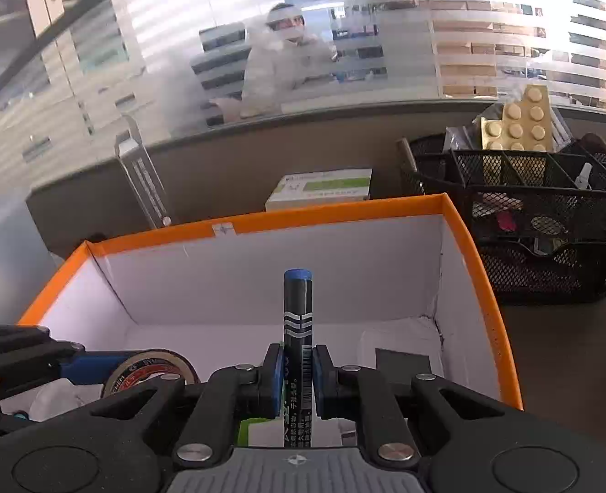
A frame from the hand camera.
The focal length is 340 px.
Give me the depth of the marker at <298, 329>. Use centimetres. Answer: 12.4
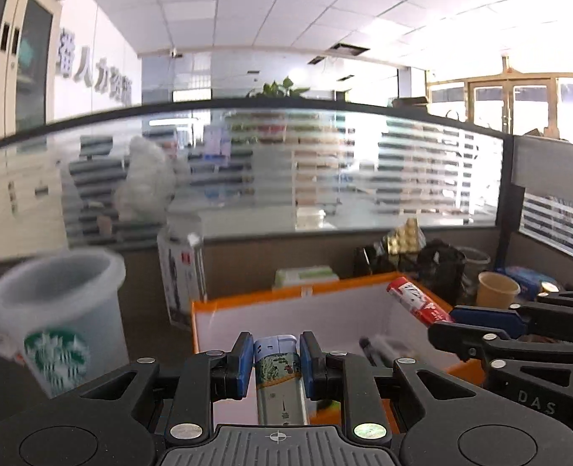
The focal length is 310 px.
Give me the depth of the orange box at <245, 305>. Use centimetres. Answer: 36.1
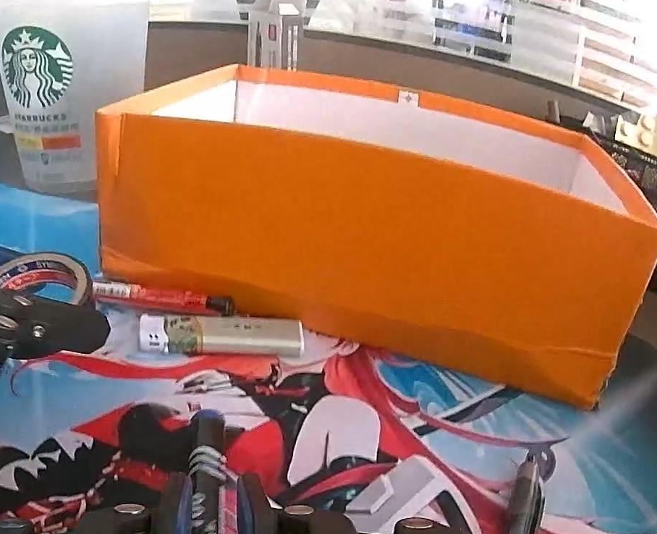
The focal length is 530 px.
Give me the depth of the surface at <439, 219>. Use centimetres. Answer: 23.6
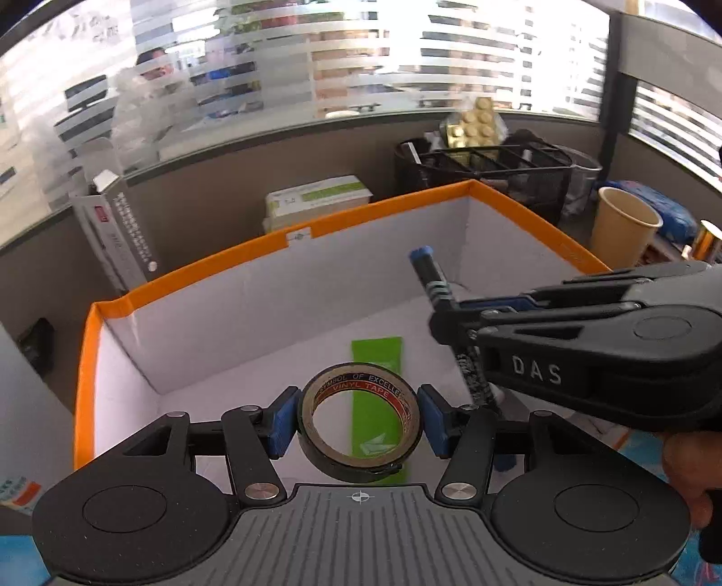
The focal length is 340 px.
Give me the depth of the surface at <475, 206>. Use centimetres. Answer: 24.7
